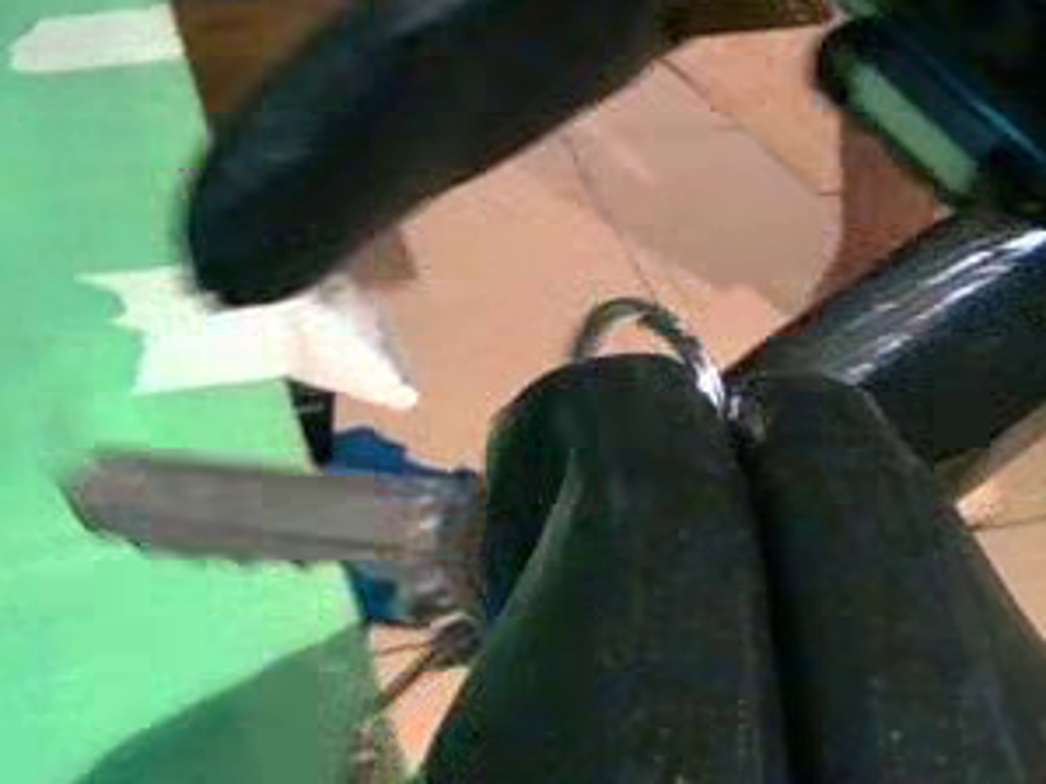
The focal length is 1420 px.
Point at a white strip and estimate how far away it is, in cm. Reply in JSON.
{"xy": [96, 36], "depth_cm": 45.0}
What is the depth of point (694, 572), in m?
0.07
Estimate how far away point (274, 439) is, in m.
0.32
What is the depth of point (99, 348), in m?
0.33
